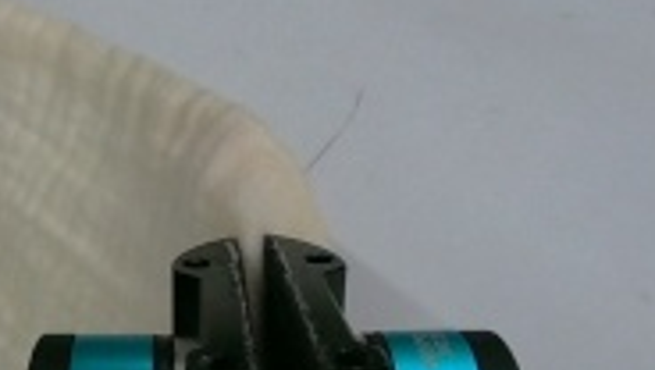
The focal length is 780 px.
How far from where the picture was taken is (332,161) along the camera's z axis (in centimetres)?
21.9

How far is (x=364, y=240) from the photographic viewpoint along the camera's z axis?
0.20m

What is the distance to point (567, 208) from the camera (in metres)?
0.21

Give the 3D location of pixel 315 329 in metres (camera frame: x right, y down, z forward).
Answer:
(-0.001, 0.016, 0.084)

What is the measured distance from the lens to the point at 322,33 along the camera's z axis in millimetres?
248

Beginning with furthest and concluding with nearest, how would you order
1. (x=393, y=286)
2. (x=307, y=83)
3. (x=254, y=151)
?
(x=307, y=83), (x=393, y=286), (x=254, y=151)

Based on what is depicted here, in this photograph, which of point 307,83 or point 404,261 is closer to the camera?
point 404,261

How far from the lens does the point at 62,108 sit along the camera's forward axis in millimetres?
175

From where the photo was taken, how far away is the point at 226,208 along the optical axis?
0.477 feet

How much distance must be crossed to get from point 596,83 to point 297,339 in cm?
16.8

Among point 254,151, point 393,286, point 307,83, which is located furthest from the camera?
point 307,83

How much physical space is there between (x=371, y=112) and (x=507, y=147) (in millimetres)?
37

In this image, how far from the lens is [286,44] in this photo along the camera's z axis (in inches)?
9.69

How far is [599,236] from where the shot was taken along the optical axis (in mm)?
203

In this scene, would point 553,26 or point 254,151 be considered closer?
point 254,151

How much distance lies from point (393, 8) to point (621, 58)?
0.07 metres

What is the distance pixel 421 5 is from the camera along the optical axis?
0.25 m

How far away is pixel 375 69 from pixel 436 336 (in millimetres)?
159

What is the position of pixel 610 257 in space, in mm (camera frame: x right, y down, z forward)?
(66, 18, 199)

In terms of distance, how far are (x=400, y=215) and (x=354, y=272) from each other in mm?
21

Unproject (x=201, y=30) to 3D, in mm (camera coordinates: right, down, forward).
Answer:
(-41, -49, 251)

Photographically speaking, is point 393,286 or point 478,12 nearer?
point 393,286

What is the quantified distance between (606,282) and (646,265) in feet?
0.04
